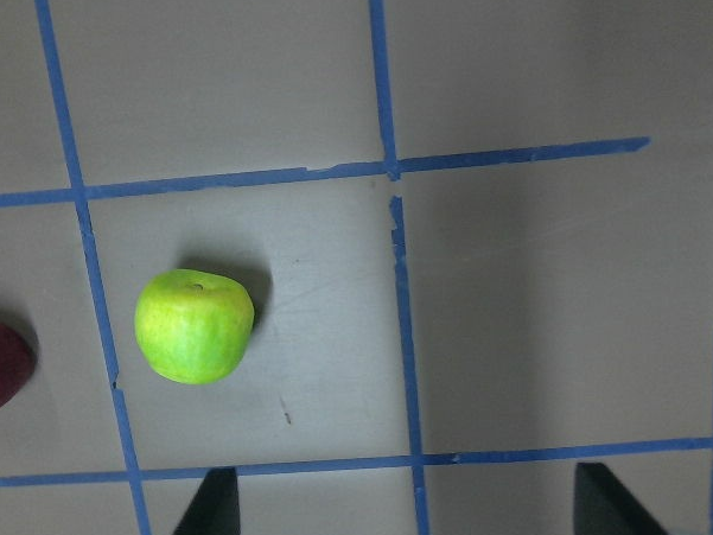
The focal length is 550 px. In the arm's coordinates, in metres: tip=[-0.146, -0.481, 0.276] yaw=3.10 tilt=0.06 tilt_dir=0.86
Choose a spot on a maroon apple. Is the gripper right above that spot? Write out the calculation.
Maroon apple: at (5, 355)
Spot straight below the gripper: (391, 298)
Gap right in the picture ≈ -0.295 m
Gap up in the picture ≈ -0.035 m
Picture right, in the arm's axes = (cos(yaw), sin(yaw)) = (cos(3.10), sin(3.10)) = (-0.999, 0.042)
Picture up, in the arm's axes = (-sin(yaw), cos(yaw)) = (-0.042, -0.999)
Move = gap right × picture right + gap up × picture up = -0.295 × (-0.999, 0.042) + (-0.035) × (-0.042, -0.999) = (0.296, 0.023) m
Goal = tip + move = (-0.146, -0.481) + (0.296, 0.023) = (0.150, -0.458) m
Distance to move = √(0.296² + 0.023²) = 0.297 m
Lined up (within 0.02 m)? 0.297 ≥ 0.02, so no
